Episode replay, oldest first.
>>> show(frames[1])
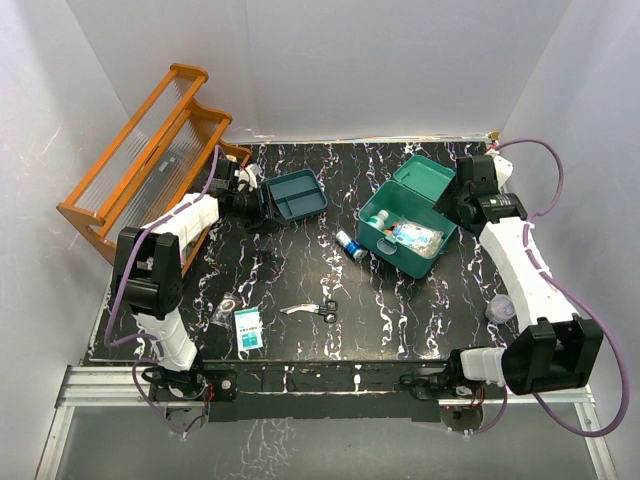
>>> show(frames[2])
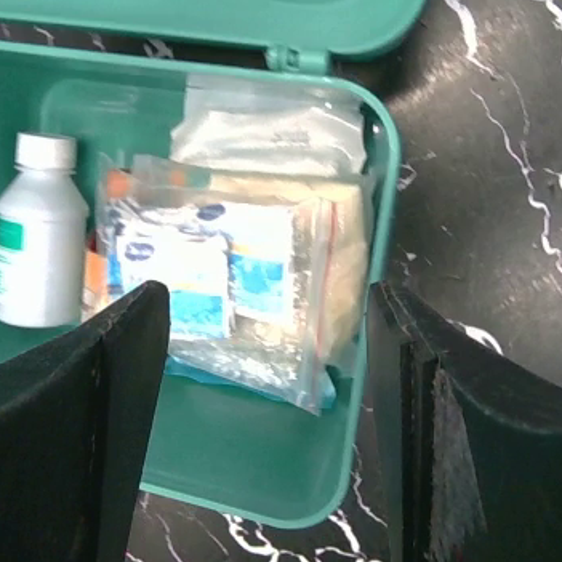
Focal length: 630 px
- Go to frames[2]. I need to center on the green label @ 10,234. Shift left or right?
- Left.
